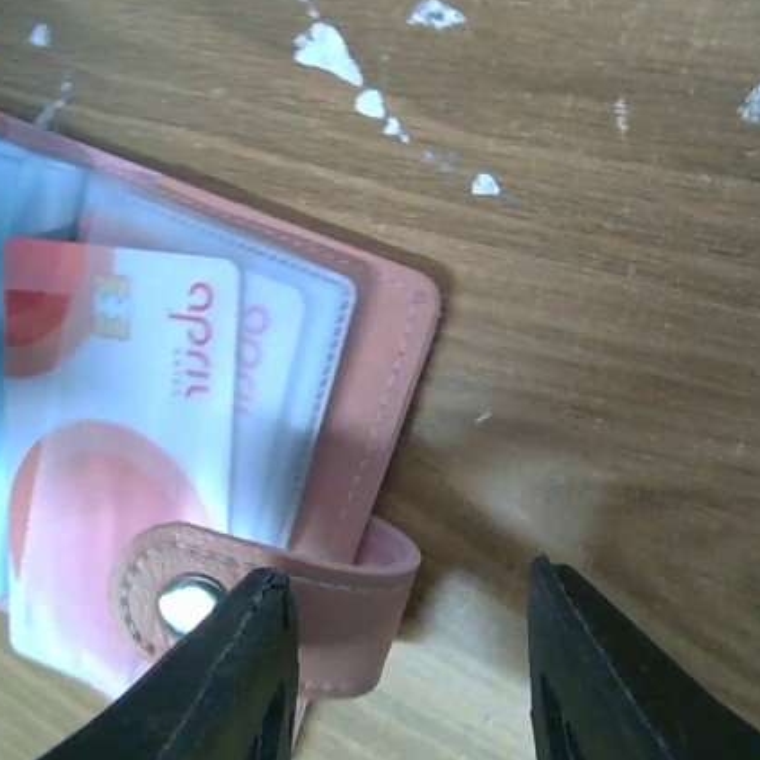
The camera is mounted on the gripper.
In the wrist camera view, aligning the jaws with the salmon-pink leather-like card holder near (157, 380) takes a move of 44 millimetres to the left and 16 millimetres up.
The salmon-pink leather-like card holder lies ahead of the gripper tips, along the gripper axis, by 36 millimetres.
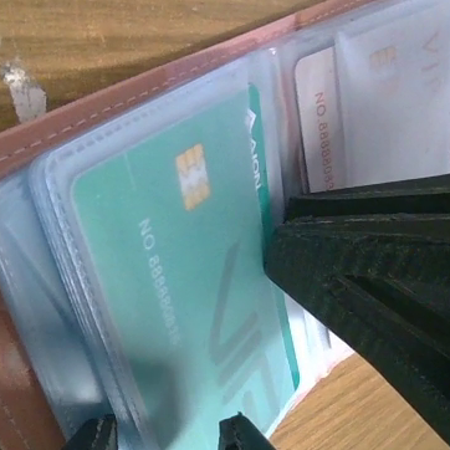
In the wrist camera view, aligning the jaws with the teal credit card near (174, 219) takes a move of 1 millimetre to the right and 42 millimetres up.
The teal credit card lies ahead of the gripper tips, along the gripper axis, by 14 millimetres.
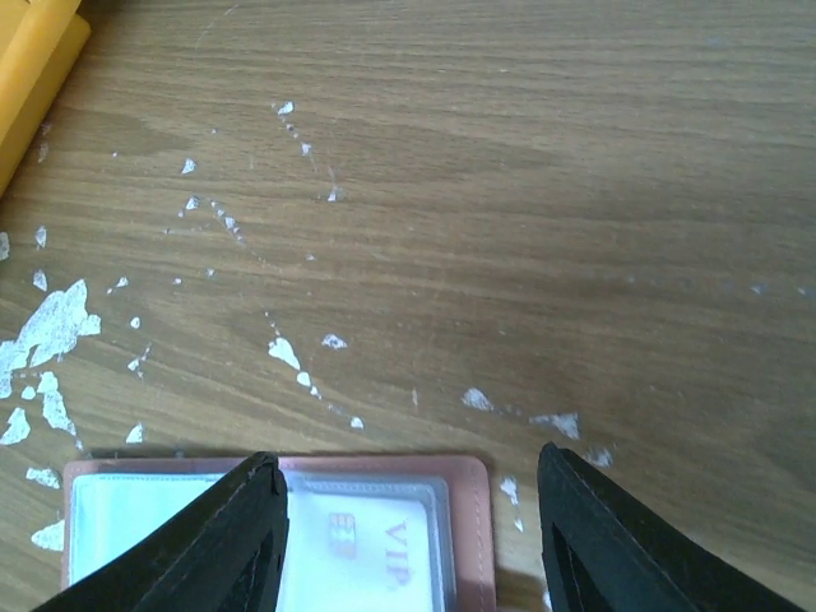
In the wrist camera view, aligning the jaws with the orange bin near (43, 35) takes a move of 138 millimetres to the left and 82 millimetres up.
The orange bin lies ahead of the gripper tips, along the gripper axis, by 140 millimetres.
